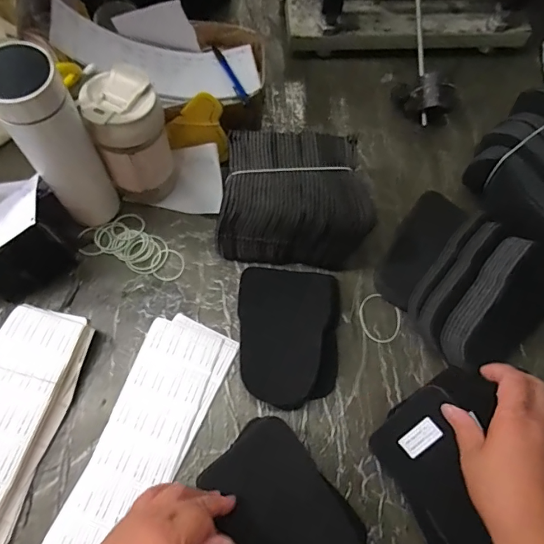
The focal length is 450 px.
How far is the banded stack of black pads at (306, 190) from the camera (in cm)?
53.3
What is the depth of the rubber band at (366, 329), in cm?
53.3
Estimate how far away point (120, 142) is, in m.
0.48
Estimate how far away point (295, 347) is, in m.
0.47
